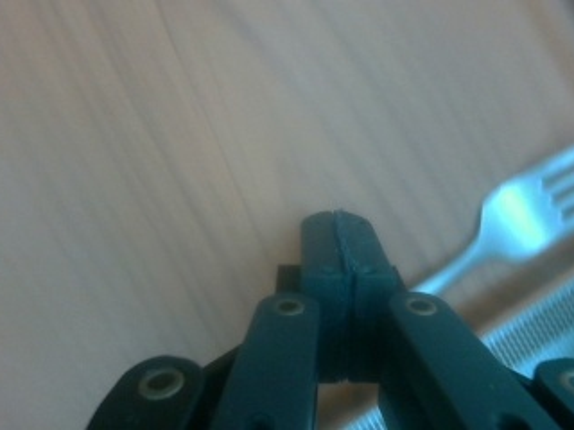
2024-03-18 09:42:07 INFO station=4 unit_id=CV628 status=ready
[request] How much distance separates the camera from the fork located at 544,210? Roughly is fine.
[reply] 12cm
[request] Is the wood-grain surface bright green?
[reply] No, it's a light brownish colour.
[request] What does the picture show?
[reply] A dark gripper with its fingers together is above a light wood-grain surface, with a metal fork and a pale ridged object to the right.
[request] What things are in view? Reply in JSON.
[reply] ["gripper", "fork", "pale ridged object", "wood-grain surface"]
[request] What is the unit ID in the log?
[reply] The unit ID is CV628.
